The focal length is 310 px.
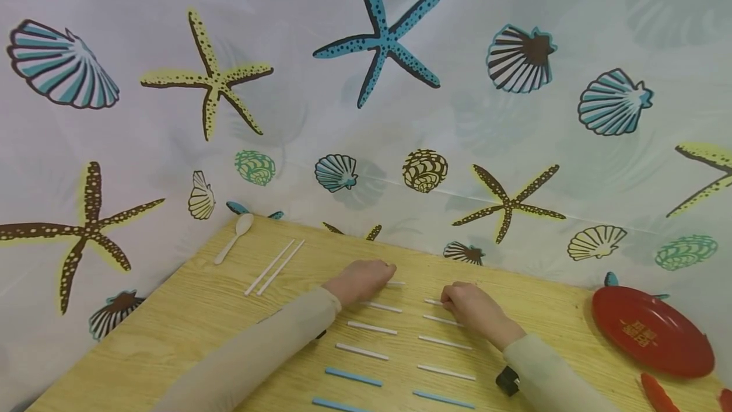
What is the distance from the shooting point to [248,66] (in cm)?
51.4

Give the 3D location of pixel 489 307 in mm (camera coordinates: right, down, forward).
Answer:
(194, 178, 477)

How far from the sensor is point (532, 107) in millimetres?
460

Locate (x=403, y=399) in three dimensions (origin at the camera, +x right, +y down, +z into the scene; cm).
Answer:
(5.4, 30.5, 43.9)

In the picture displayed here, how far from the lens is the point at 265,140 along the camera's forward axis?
61.3 cm

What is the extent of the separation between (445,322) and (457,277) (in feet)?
0.430

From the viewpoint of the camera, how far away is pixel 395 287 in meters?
0.605

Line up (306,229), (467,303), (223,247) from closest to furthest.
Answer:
(467,303)
(223,247)
(306,229)

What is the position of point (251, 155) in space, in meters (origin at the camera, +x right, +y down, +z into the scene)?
(-0.231, -0.114, 0.642)

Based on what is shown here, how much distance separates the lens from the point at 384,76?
0.476 meters

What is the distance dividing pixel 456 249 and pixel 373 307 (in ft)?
0.784

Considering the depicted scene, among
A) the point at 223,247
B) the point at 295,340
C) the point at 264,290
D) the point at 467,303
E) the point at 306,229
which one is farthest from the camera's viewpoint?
the point at 306,229

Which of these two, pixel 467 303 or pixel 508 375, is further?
pixel 467 303

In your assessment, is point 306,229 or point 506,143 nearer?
point 506,143

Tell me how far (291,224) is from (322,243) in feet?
0.324

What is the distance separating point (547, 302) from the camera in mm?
617

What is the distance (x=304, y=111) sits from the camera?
1.827 ft

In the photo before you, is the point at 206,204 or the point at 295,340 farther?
the point at 206,204

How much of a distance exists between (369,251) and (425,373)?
11.30 inches

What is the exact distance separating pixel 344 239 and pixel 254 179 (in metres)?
0.244

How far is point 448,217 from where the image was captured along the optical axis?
624 mm

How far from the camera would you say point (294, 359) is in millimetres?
483

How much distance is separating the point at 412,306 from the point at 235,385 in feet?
1.082
